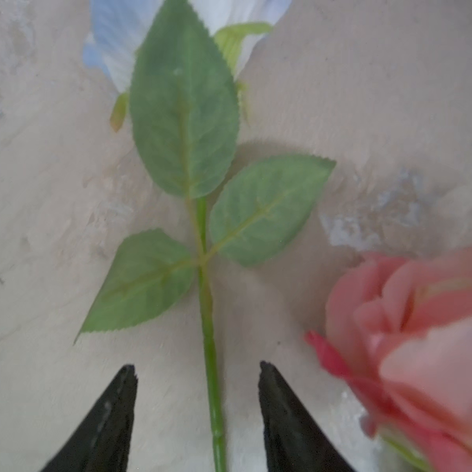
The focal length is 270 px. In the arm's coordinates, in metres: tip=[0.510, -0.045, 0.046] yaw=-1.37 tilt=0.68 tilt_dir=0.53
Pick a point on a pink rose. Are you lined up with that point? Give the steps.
Pink rose: at (458, 347)
Where the gripper would land if it went straight down: (208, 364)
Gap right in the picture ≈ 0.065 m
Gap up in the picture ≈ 0.020 m
Picture right, in the arm's axes = (cos(yaw), sin(yaw)) = (cos(-1.37), sin(-1.37)) = (0.199, -0.980)
Picture up, in the arm's axes = (-sin(yaw), cos(yaw)) = (0.980, 0.199)
Move = gap right * picture right + gap up * picture up = 0.065 * (0.199, -0.980) + 0.020 * (0.980, 0.199) = (0.033, -0.060) m
Target = tip + move = (0.510, -0.045) + (0.033, -0.060) = (0.543, -0.105) m
Distance to move = sqrt(0.033^2 + (-0.060)^2) = 0.068 m
Lined up (within 0.02 m)? 0.068 >= 0.02, so no
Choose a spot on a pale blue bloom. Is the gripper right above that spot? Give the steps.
Pale blue bloom: at (119, 40)
Where the gripper would land if it went straight down: (208, 364)
Gap right in the picture ≈ -0.024 m
Gap up in the picture ≈ 0.118 m
Picture right, in the arm's axes = (cos(yaw), sin(yaw)) = (cos(-1.37), sin(-1.37)) = (0.199, -0.980)
Picture up, in the arm's axes = (-sin(yaw), cos(yaw)) = (0.980, 0.199)
Move = gap right * picture right + gap up * picture up = -0.024 * (0.199, -0.980) + 0.118 * (0.980, 0.199) = (0.111, 0.047) m
Target = tip + move = (0.510, -0.045) + (0.111, 0.047) = (0.621, 0.002) m
Distance to move = sqrt(0.111^2 + 0.047^2) = 0.121 m
Lined up (within 0.02 m)? 0.121 >= 0.02, so no
